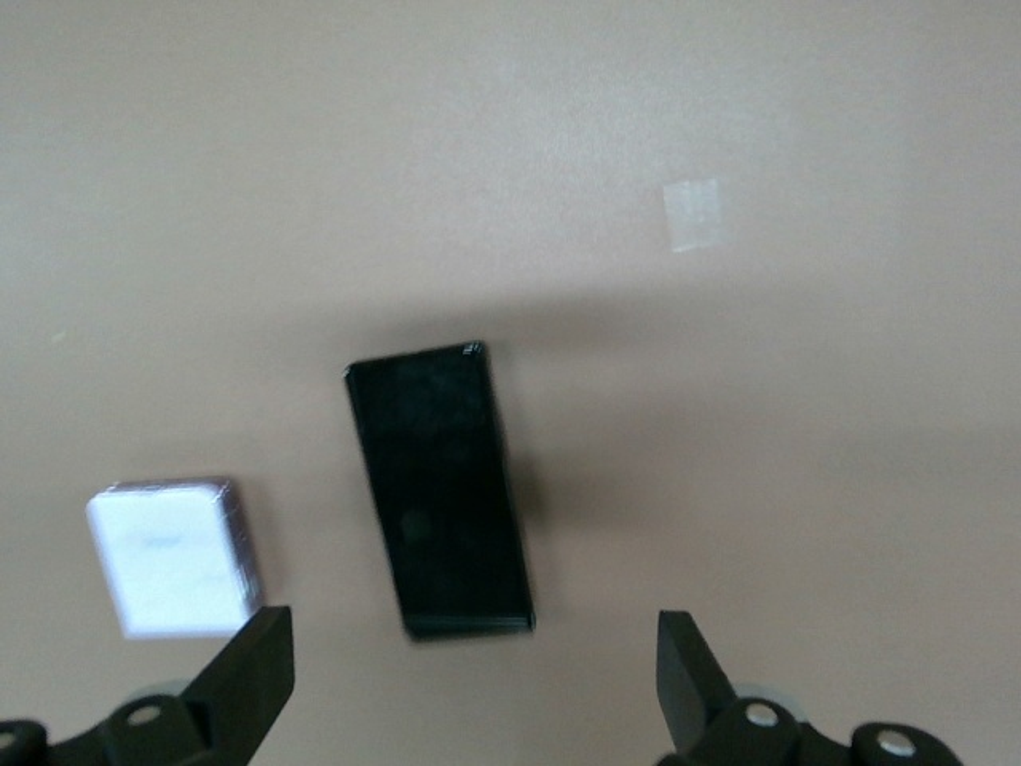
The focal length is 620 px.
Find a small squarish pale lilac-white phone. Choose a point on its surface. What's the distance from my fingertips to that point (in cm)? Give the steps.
Where the fingertips would meet: pixel (476, 623), depth ≈ 16.4 cm
Small squarish pale lilac-white phone: pixel (173, 556), depth ≈ 33.2 cm
Forward = object depth − fingertip depth = 33.2 − 16.4 = 16.8 cm
Right of the fingertips ≈ -17.5 cm
Down from the fingertips ≈ 2.8 cm
Total distance = √(forward² + right² + down²) = √(16.8² + (-17.5)² + 2.8²) = 24.4 cm
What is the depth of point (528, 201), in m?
0.28
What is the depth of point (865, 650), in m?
0.33
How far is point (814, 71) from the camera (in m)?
0.26
